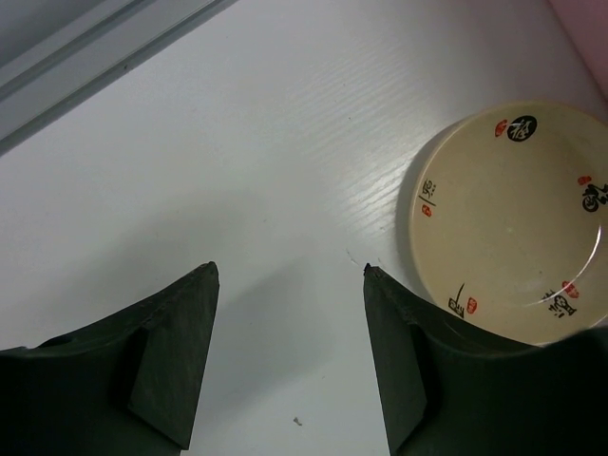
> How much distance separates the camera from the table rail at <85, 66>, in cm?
About 24.2 cm.
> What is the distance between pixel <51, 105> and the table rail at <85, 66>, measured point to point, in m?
About 0.034 m.
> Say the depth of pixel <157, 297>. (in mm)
About 107 mm.
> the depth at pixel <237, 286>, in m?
About 0.241 m.
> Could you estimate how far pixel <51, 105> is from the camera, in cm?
About 23.9 cm.
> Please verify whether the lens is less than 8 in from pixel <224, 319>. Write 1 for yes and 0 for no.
0
